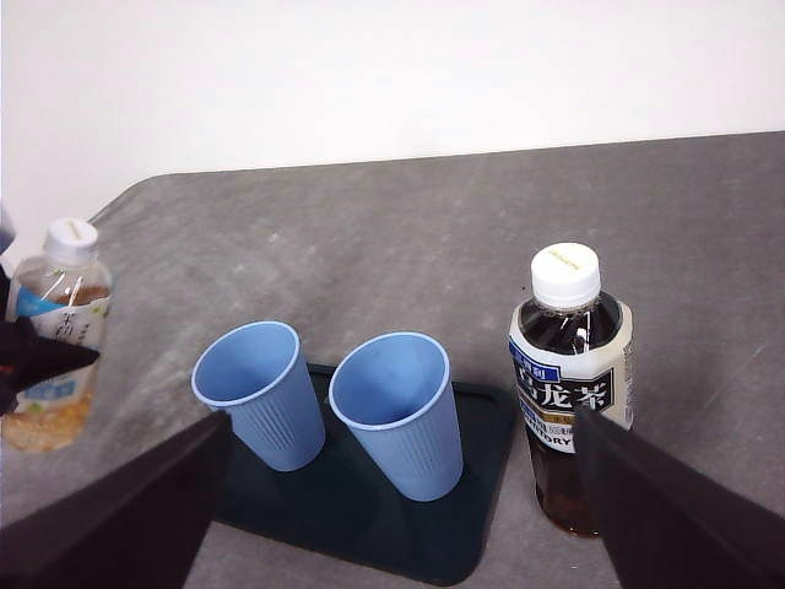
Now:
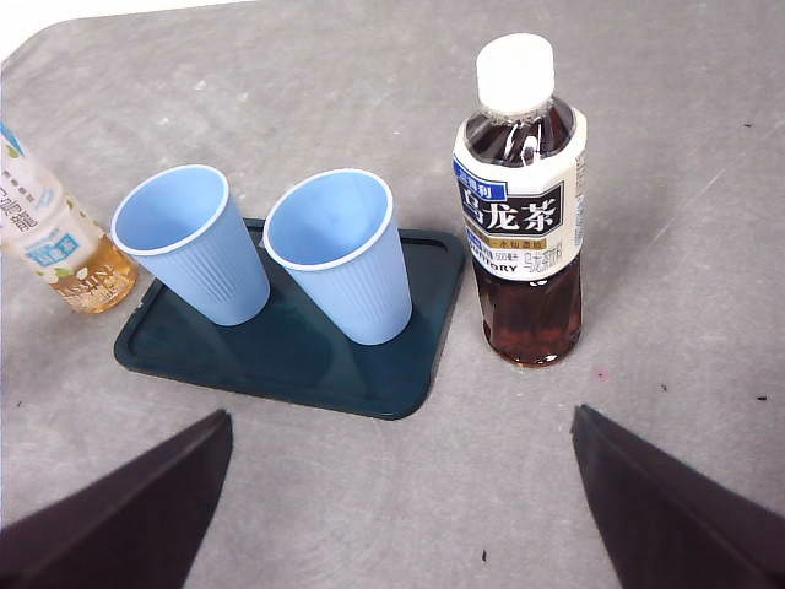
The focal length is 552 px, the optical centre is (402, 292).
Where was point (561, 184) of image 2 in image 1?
[610, 371]
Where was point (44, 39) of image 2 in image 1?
[139, 190]
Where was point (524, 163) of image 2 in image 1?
[575, 351]
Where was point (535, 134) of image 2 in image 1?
[584, 326]
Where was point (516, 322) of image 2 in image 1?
[570, 491]
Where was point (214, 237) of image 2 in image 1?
[282, 390]
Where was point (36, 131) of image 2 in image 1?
[124, 273]
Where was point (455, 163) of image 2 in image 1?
[511, 344]
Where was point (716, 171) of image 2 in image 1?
[762, 340]
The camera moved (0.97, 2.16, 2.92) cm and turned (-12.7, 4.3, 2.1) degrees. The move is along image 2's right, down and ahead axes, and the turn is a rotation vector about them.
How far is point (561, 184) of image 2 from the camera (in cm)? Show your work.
Match in image 1: (610, 371)
Lens distortion: small
Without the rotation = (610, 371) rotated by (12.7, -4.3, -2.1) degrees = (563, 241)
Disparity in y = 241 - 184 = 57 px
Pixels from centre = 241 - 292 = -51 px
Depth = (focal length * move down - pixels from centre * move ahead) / disparity = (552 * 2.16 - (-51) * 2.92) / 57 = (1192.32 - (-148.92)) / 57 = 1341.24 / 57 = 23.5 cm
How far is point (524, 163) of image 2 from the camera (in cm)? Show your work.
Match in image 1: (575, 351)
Lens distortion: small
Without the rotation = (575, 351) rotated by (12.7, -4.3, -2.1) degrees = (530, 223)
Disparity in y = 223 - 163 = 60 px
Pixels from centre = 223 - 292 = -69 px
Depth = (focal length * move down - pixels from centre * move ahead) / disparity = (552 * 2.16 - (-69) * 2.92) / 60 = (1192.32 - (-201.48)) / 60 = 1393.8 / 60 = 23.2 cm
